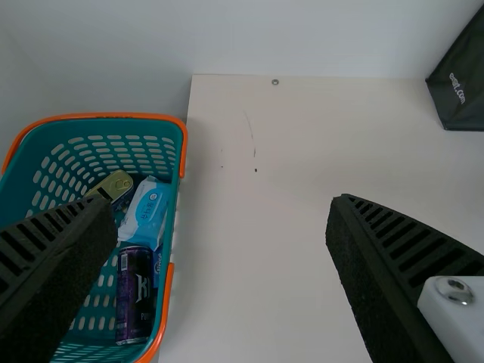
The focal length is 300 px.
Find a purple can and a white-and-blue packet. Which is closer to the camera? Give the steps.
Purple can: at (134, 295), depth ~ 48.4 cm
White-and-blue packet: at (147, 215), depth ~ 55.5 cm
Compare the depths: 48.4 < 55.5
Closer: purple can
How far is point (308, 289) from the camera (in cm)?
41.8
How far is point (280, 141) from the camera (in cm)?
52.8
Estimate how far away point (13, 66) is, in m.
0.56
